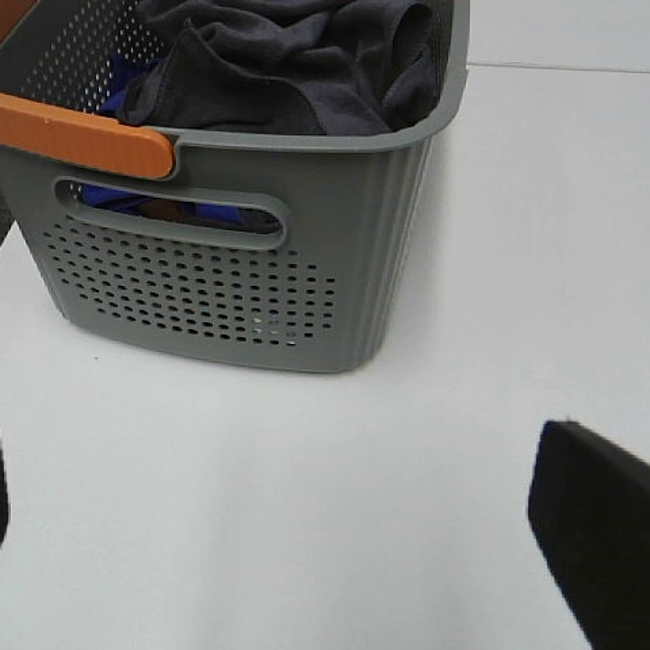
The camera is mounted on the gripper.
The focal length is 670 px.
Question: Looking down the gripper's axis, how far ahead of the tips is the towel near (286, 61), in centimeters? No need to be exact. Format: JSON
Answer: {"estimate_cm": 44}

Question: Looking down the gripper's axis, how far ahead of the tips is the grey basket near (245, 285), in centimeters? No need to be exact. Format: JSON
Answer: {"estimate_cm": 25}

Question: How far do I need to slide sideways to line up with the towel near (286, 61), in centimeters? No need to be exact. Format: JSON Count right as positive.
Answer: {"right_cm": 2}

